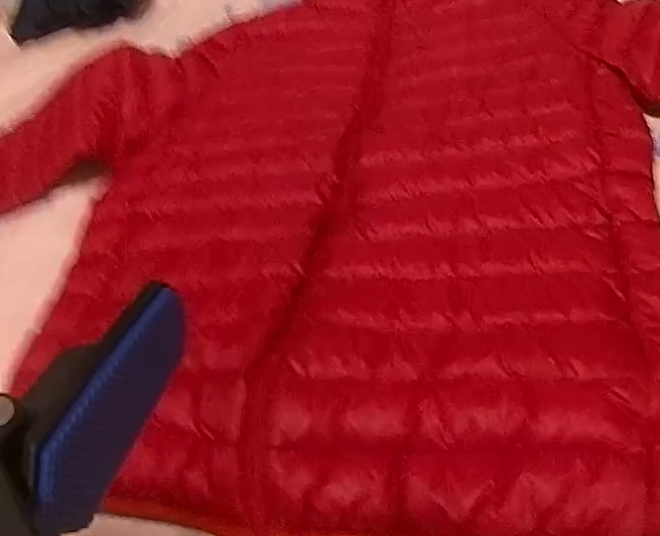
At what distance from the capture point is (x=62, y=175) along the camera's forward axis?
527 mm

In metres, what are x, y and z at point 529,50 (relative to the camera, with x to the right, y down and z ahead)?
(0.156, -0.168, 0.436)

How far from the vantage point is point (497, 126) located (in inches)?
15.18

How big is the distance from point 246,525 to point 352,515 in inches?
1.97

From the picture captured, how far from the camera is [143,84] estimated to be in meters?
0.54

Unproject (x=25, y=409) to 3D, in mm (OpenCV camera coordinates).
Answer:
(-46, 24, 82)

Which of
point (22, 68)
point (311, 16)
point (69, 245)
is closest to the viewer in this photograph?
point (69, 245)

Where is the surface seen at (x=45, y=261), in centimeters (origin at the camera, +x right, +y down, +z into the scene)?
(-23.7, 0.7, 47.0)

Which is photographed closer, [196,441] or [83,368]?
[83,368]

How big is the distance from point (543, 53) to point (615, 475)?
0.34 m

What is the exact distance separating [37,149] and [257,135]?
0.823 feet

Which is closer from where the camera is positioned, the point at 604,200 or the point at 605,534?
the point at 605,534

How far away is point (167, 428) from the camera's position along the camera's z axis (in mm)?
290

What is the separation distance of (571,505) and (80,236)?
1.258 ft

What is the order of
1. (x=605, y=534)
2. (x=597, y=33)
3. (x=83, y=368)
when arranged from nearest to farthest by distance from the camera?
(x=83, y=368) < (x=605, y=534) < (x=597, y=33)

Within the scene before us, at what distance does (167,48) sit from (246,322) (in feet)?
1.63

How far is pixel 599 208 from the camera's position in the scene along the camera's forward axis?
0.32 metres

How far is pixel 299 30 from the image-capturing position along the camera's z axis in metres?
0.56

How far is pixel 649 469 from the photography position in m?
0.21

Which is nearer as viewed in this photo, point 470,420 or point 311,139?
point 470,420

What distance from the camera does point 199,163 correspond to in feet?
1.51

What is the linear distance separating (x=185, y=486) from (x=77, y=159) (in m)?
0.35

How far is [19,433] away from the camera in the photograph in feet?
0.26
